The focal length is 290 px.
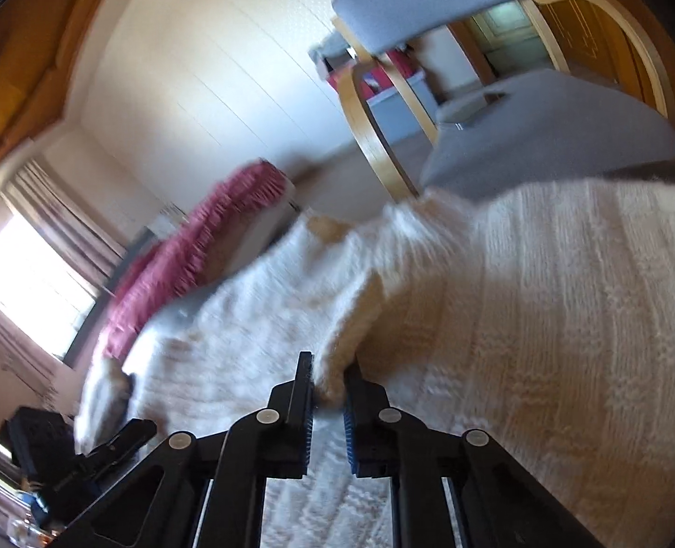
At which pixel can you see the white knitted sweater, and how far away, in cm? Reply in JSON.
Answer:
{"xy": [538, 311], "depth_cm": 9.6}

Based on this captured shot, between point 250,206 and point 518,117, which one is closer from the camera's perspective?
point 518,117

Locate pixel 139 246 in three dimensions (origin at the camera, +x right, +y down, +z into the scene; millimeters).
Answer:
(-2284, -347, 2734)

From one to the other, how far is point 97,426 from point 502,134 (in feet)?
3.14

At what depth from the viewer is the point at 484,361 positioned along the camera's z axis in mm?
100

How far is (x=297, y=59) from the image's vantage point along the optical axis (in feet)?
5.90

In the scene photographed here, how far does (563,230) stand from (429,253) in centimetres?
7.7

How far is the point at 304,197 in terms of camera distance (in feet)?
7.44

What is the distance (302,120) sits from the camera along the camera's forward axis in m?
2.24

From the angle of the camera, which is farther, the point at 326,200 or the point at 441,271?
the point at 326,200

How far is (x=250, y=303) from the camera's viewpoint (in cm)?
24.9

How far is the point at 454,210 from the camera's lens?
0.538ft

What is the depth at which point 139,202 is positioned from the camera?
2.96 meters

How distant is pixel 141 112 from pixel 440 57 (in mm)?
2999

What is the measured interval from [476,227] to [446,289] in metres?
0.04

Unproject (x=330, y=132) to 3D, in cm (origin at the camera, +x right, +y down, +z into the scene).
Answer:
(-4.9, -124.1, 228.3)

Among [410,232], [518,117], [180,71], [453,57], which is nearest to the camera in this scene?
[410,232]

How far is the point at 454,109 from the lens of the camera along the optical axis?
1.681ft
